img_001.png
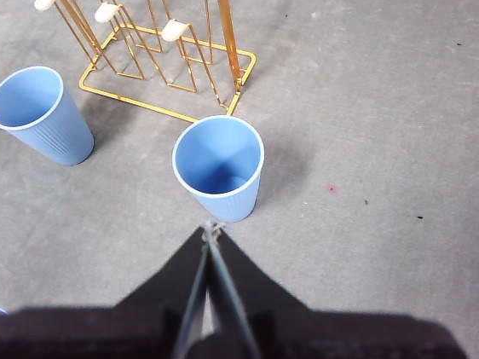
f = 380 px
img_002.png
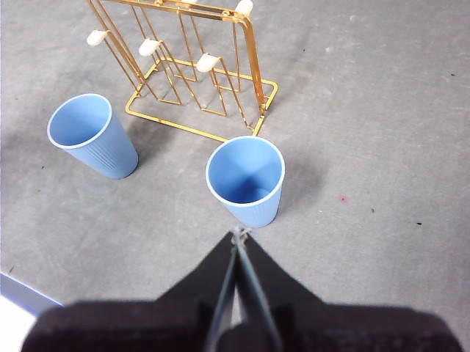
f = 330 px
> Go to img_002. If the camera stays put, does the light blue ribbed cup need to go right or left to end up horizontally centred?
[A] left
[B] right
[B]
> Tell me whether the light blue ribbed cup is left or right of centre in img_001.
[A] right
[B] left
[B]
